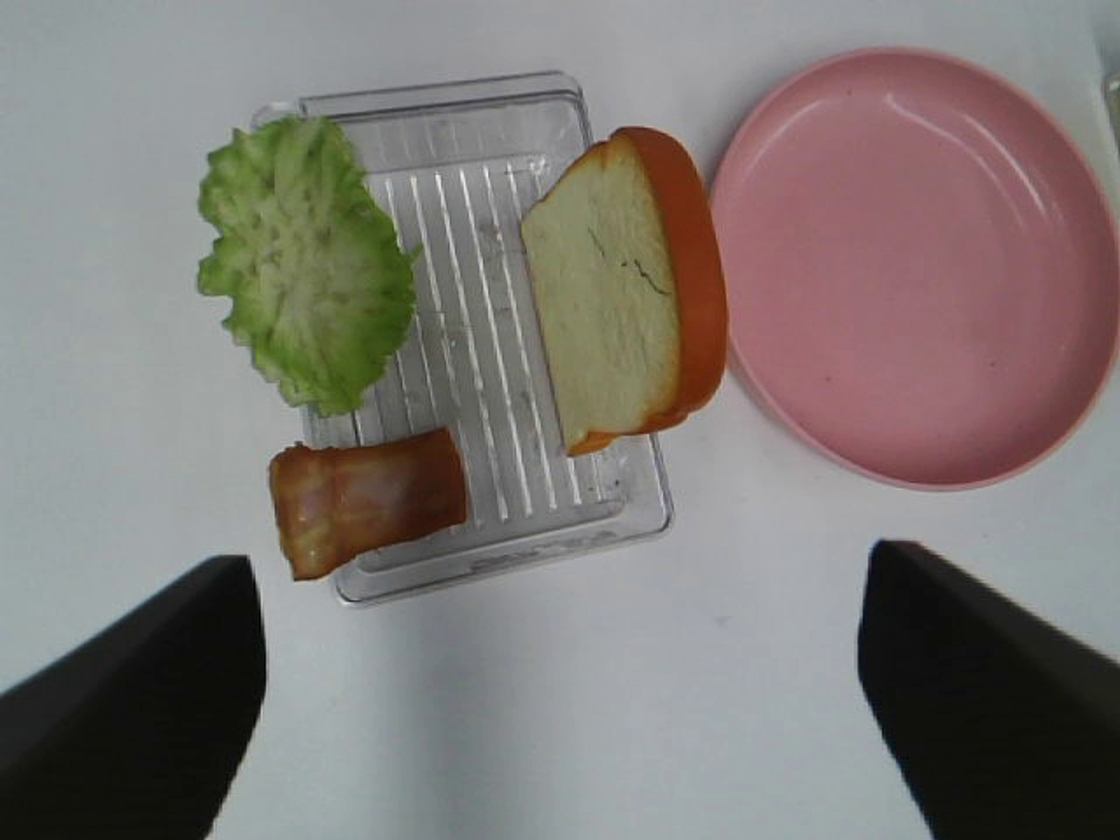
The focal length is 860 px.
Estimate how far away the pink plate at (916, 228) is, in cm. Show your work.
Real size ≈ 21.1 cm
Edge pixels: (890, 49), (951, 487)
Size in pixels = √((951 - 890)² + (487 - 49)²) = 442 px
Depth = focal length × real size / size in pixels = 860 × 21.1 / 442 = 41.1 cm
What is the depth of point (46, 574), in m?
0.338
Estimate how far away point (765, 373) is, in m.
0.402
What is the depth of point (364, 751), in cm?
35.1
